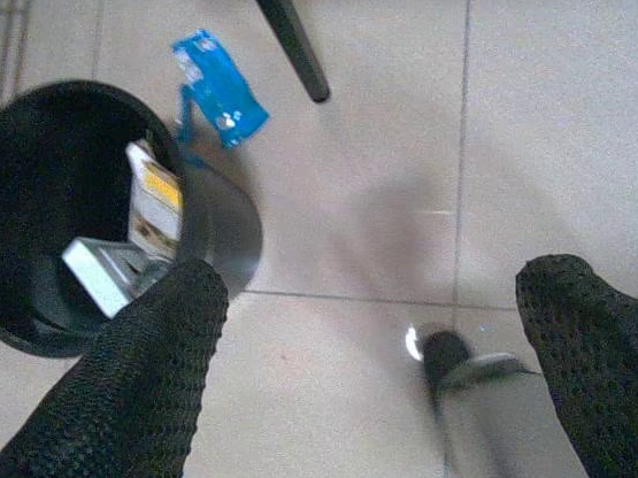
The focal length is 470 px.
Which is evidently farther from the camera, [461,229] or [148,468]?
[461,229]

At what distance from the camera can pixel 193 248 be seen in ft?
1.32

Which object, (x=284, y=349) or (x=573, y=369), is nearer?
(x=573, y=369)

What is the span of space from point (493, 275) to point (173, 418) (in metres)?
0.53

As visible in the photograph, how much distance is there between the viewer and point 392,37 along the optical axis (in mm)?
590

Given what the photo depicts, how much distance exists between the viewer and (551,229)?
53.6 centimetres

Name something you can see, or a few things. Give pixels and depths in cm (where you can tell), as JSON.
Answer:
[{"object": "black rubbish bin", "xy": [224, 221]}, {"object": "pale box", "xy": [101, 271], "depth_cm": 45.0}, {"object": "tiled floor", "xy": [355, 205], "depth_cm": 58.9}, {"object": "yellow-and-white carton", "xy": [154, 198], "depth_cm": 43.7}, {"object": "black bench leg", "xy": [289, 37], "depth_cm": 44.6}, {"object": "blue wrapper", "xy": [220, 87], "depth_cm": 59.9}]

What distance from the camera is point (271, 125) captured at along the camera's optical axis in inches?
24.18

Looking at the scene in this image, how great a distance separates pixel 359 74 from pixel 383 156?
112 mm

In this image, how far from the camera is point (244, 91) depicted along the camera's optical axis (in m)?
0.60

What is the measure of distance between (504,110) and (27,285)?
1.839 ft

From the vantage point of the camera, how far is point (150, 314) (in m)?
0.07

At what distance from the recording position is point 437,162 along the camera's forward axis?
0.57m

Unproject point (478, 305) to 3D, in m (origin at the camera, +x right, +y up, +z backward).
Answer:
(0.191, -0.079, -0.547)

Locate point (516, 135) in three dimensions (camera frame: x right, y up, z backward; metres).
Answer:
(0.238, 0.125, -0.552)

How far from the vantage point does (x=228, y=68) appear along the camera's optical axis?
1.967ft

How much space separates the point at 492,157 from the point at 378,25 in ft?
0.73
